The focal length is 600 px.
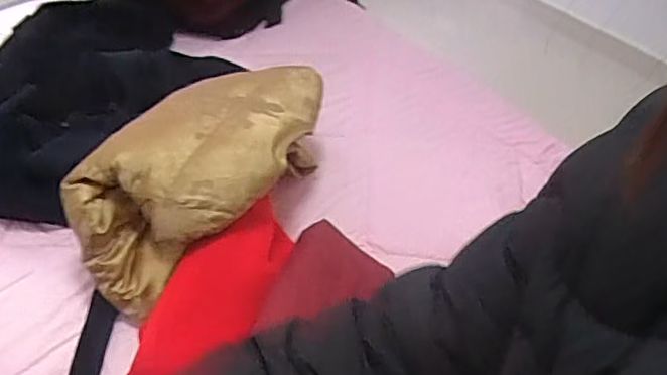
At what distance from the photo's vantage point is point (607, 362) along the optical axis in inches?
9.86

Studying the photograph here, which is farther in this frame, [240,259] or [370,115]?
[370,115]

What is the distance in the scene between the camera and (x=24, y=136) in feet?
3.882

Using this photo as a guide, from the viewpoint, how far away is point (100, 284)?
0.965 m

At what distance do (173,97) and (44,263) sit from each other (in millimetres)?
377

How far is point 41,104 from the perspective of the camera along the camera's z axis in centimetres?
122.7

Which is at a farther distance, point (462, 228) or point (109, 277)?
point (462, 228)

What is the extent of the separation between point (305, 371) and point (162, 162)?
1.986ft

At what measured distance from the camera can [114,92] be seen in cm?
142.4

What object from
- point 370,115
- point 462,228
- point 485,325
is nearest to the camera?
point 485,325

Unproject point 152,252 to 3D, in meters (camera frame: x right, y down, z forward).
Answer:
(-0.293, 0.105, 0.966)

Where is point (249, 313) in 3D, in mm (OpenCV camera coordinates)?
(-133, 198, 939)

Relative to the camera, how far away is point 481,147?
1.263 meters

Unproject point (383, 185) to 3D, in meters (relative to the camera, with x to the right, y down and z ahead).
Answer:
(0.100, -0.003, 1.197)

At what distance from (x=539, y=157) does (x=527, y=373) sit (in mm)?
1077

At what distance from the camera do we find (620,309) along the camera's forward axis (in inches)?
9.91

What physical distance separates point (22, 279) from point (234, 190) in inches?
16.78

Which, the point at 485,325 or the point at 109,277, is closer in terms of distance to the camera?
the point at 485,325

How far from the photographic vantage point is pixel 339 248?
100.5cm

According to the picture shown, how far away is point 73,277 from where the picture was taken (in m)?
1.048

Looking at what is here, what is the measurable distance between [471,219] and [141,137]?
64.1 centimetres

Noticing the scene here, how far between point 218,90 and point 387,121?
1.310 feet

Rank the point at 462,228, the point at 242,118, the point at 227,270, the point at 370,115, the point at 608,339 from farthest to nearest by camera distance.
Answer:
the point at 370,115
the point at 462,228
the point at 242,118
the point at 227,270
the point at 608,339
